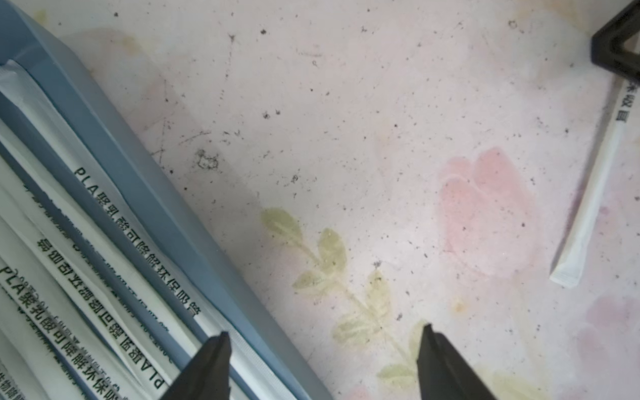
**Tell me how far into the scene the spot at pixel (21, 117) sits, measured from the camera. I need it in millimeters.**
It's roughly 173 mm from the lens.

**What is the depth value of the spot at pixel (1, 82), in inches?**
6.8 in or so.

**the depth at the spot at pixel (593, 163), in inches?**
It's 7.0 in away.

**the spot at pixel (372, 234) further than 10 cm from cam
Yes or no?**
Yes

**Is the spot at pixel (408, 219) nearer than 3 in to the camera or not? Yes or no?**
No

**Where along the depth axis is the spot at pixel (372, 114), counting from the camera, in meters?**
The depth is 0.176 m.

